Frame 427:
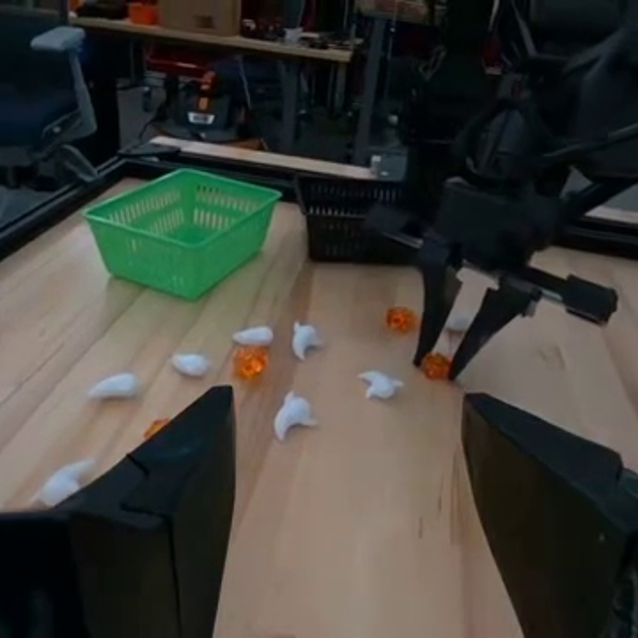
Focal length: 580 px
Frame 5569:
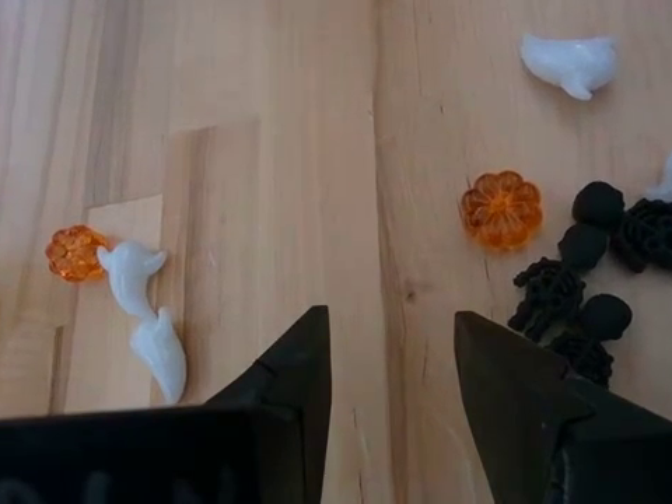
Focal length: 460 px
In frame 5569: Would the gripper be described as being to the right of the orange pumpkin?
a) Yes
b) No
b
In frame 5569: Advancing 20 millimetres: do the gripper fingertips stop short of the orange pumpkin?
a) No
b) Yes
b
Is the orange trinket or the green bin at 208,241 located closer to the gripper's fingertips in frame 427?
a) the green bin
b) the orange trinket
b
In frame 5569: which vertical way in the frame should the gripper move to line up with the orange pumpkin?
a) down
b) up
b
